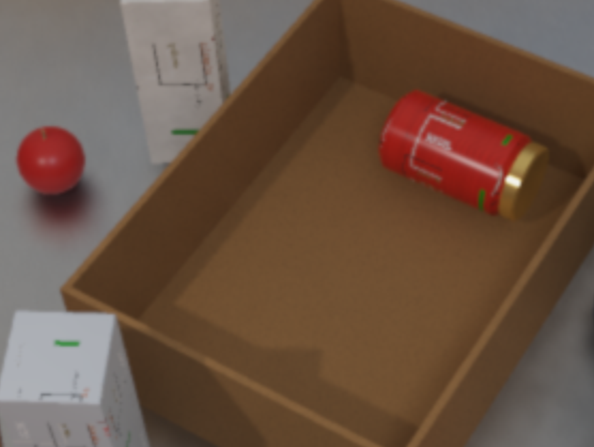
(1) Find the distance between the spot at pixel (552,405) and the camera. (Unit: feet) Digits only.
Solution: 3.7
(2) Find the distance between the jar at (462,155) and the camera. (Unit: feet) Digits only.
Solution: 4.0
(3) Find the distance between the spot at pixel (327,206) and the camera. (Unit: feet) Digits only.
Solution: 4.2
(4) Find the distance between the spot at pixel (261,251) and the camera. (Unit: feet) Digits only.
Solution: 4.1
(5) Find the distance between the spot at pixel (524,247) and the camera. (Unit: feet) Digits only.
Solution: 4.1
(6) Find the distance between the spot at pixel (413,99) and the camera. (Unit: feet) Digits only.
Solution: 4.1
